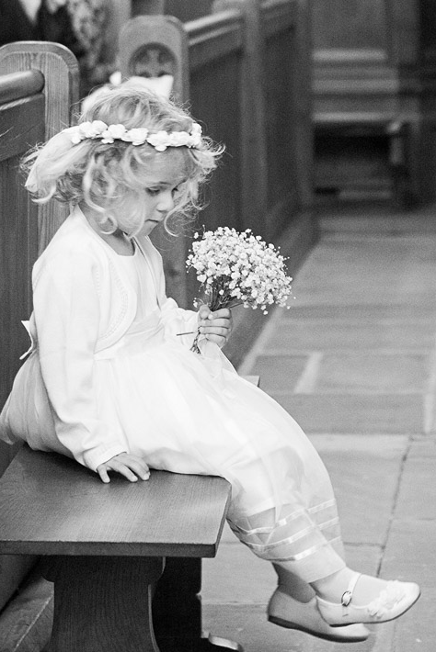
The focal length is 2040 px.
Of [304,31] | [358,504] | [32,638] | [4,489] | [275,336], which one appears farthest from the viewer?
[304,31]

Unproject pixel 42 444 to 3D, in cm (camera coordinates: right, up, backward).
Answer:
(-31, -21, -365)

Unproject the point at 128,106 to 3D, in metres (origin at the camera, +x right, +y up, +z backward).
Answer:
(-0.16, 0.39, -3.56)

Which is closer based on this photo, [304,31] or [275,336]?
[275,336]

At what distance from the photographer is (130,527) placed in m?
3.21

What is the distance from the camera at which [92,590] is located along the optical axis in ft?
10.9

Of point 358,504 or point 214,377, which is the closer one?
point 214,377

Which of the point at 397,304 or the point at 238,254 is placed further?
the point at 397,304

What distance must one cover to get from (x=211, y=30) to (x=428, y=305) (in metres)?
1.85

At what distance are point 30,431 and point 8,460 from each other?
76 centimetres

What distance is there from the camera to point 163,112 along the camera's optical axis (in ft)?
11.7

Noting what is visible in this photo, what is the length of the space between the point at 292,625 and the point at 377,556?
1.11 metres

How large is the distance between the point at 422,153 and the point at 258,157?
2987mm

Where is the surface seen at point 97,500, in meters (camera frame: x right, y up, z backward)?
(-0.20, -0.28, -3.37)

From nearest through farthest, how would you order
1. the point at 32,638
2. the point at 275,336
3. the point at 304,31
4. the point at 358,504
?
1. the point at 32,638
2. the point at 358,504
3. the point at 275,336
4. the point at 304,31

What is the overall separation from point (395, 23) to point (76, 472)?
7640 mm

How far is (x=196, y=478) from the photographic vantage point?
347cm

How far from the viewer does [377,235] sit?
1009cm

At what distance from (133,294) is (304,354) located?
143 inches

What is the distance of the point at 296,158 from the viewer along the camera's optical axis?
9.89m

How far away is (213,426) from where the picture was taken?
352 centimetres

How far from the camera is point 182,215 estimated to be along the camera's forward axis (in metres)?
4.11

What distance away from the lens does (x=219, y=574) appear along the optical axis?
4.75m
